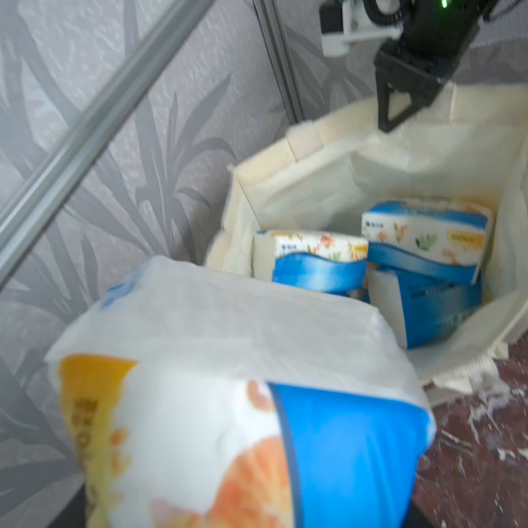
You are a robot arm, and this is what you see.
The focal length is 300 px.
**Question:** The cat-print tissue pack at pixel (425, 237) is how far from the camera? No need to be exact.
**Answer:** The camera is 35 cm from the cat-print tissue pack at pixel (425, 237).

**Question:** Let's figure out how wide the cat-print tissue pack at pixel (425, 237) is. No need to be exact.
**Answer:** I'd put it at 9 cm.

